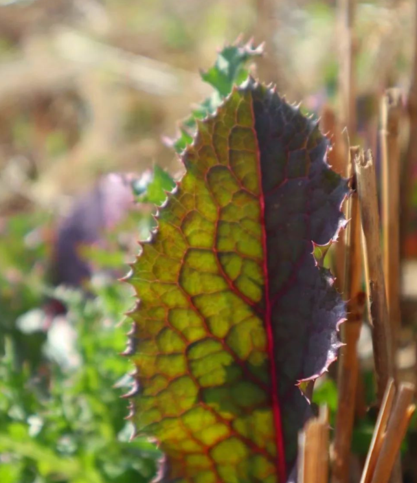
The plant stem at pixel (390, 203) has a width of 4 millimeters.
